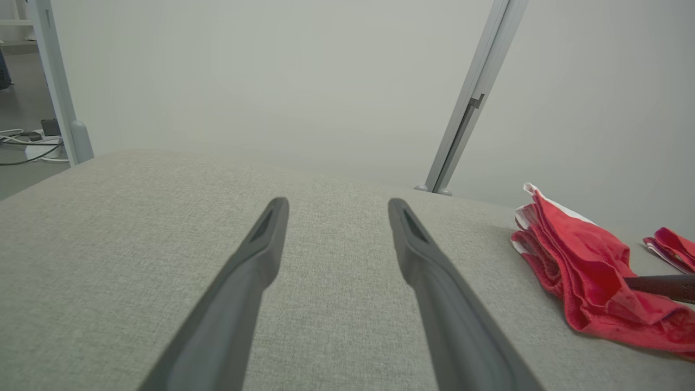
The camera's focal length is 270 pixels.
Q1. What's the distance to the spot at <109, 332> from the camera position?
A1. Close to 167 mm.

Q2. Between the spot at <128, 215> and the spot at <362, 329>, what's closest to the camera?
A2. The closer one is the spot at <362, 329>.

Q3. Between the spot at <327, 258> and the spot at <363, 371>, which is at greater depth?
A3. My answer is the spot at <327, 258>.

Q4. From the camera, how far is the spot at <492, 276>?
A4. It's 269 mm away.

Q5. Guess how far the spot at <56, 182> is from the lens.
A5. Estimated at 300 mm.

